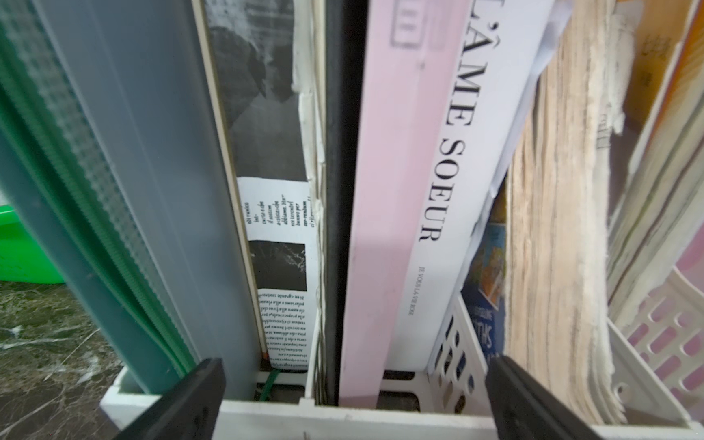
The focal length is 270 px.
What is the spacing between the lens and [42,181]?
0.08 meters

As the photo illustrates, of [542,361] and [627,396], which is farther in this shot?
[627,396]

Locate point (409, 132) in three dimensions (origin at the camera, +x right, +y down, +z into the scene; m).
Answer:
(0.015, -0.021, 0.071)

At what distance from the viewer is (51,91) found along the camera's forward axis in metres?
0.07

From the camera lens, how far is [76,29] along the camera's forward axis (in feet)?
0.24

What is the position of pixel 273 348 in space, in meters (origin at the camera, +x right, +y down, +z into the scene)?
(-0.058, 0.087, 0.199)

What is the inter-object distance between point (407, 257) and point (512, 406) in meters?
0.05

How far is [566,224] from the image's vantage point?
0.12 m

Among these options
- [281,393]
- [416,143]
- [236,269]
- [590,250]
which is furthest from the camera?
[281,393]

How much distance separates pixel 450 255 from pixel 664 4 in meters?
0.15

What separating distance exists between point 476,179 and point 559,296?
6.0 cm

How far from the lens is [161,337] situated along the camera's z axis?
122 millimetres

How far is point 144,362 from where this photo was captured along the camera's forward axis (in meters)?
0.12

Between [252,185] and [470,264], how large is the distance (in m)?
0.13

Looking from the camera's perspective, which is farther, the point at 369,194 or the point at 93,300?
the point at 93,300

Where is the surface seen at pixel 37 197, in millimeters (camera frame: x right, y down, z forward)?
(-92, -6, 80)

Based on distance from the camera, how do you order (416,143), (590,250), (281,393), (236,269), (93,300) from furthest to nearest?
(281,393), (236,269), (590,250), (93,300), (416,143)

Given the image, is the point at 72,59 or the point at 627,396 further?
the point at 627,396

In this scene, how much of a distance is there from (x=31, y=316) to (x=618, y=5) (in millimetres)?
487

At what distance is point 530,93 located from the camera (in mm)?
106

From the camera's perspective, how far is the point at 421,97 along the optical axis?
2.63 inches

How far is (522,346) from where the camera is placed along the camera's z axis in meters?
0.12

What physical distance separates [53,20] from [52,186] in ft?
0.14
